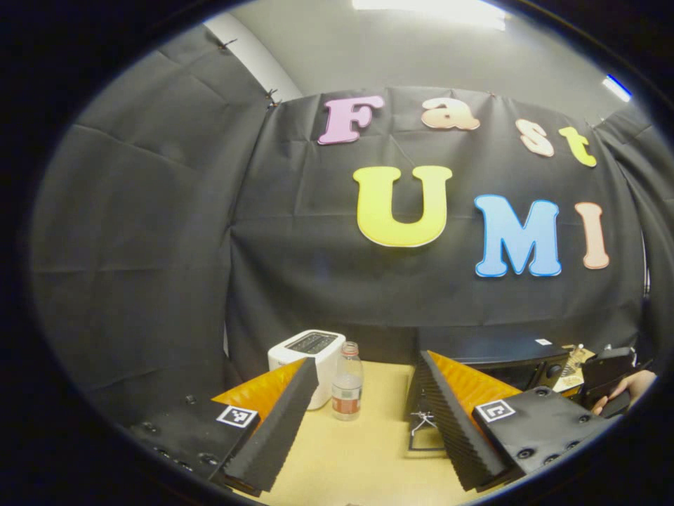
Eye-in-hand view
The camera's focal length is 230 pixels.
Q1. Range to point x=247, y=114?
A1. 87.3 centimeters

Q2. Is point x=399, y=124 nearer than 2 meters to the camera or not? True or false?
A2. true

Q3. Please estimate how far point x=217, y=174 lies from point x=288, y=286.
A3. 57.8 centimeters

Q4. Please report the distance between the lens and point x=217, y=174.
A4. 75.3 centimeters

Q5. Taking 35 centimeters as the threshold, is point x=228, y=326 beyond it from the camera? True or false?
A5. true

